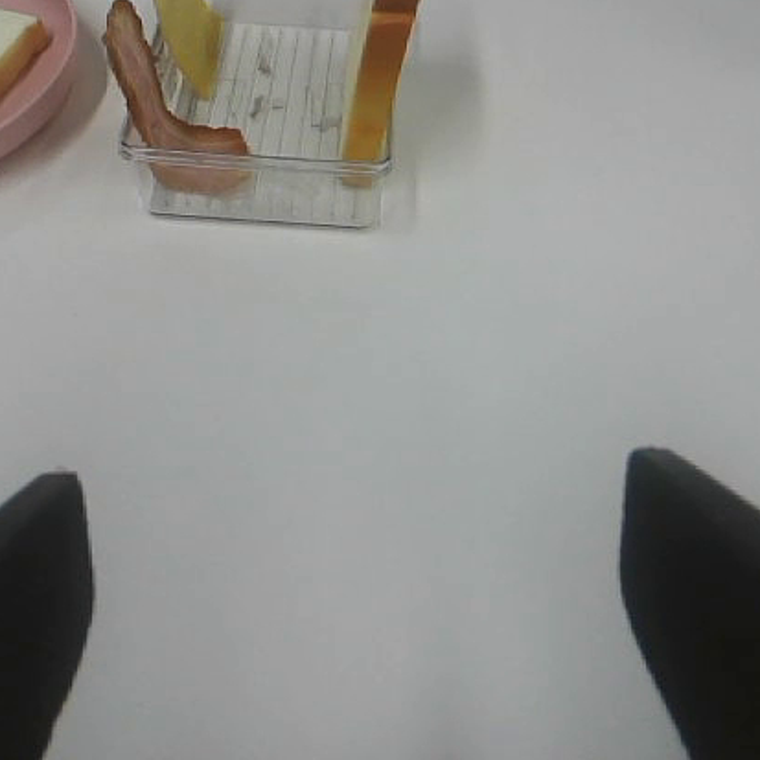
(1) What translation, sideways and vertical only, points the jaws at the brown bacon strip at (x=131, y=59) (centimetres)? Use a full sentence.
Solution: Relative to where the gripper currently aims, the brown bacon strip at (x=131, y=59) lies 9 centimeters left and 2 centimeters up.
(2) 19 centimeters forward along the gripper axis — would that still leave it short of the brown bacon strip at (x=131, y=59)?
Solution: yes
